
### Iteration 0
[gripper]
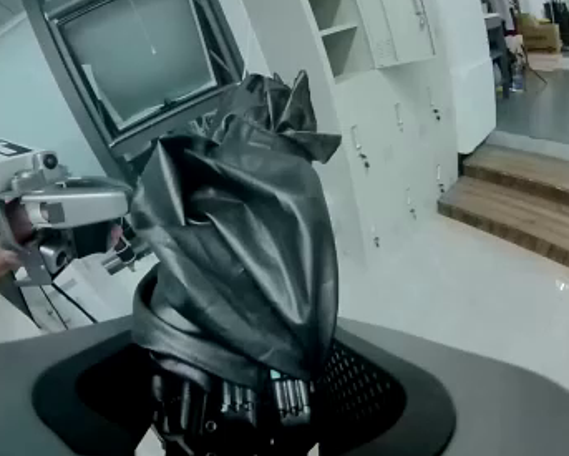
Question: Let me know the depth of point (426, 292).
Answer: ~1180 mm

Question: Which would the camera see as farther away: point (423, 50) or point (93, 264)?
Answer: point (93, 264)

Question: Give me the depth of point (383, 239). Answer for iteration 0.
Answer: ~1309 mm

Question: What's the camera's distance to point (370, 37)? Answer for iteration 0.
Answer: ~836 mm


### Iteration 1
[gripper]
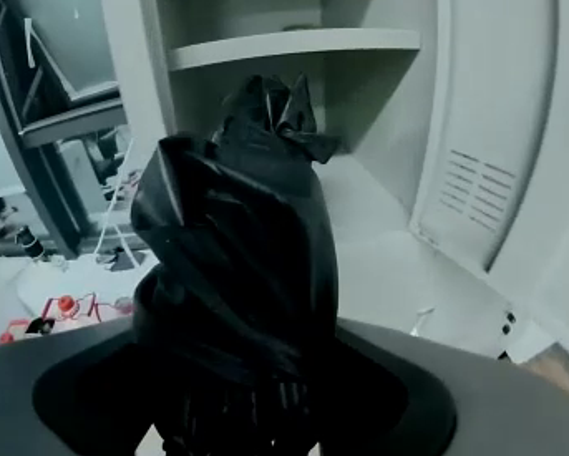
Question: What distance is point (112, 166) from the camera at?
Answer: ~1122 mm


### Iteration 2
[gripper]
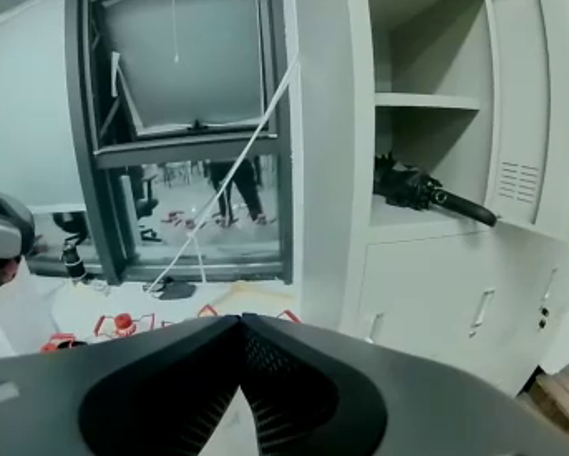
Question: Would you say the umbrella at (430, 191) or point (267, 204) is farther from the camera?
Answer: point (267, 204)

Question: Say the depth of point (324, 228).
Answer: ~561 mm

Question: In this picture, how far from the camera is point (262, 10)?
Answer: ~773 mm

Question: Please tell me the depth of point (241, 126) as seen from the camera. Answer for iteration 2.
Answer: ~1186 mm

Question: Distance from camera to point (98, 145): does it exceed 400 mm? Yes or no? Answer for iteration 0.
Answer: yes

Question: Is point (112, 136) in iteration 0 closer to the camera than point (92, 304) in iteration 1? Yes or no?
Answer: no

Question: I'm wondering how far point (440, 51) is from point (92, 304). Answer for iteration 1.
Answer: ~1130 mm

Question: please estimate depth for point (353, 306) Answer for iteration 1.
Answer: ~361 mm

